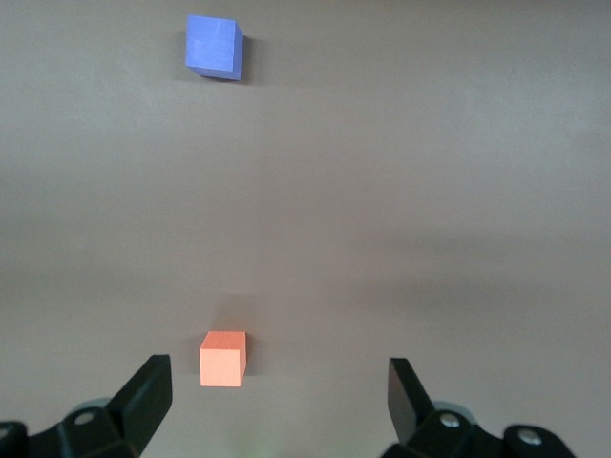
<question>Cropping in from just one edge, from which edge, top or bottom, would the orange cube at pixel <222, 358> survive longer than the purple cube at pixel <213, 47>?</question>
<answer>top</answer>
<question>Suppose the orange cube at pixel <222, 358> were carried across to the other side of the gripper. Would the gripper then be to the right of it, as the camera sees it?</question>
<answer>no</answer>
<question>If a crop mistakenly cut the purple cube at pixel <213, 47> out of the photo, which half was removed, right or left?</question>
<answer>left</answer>
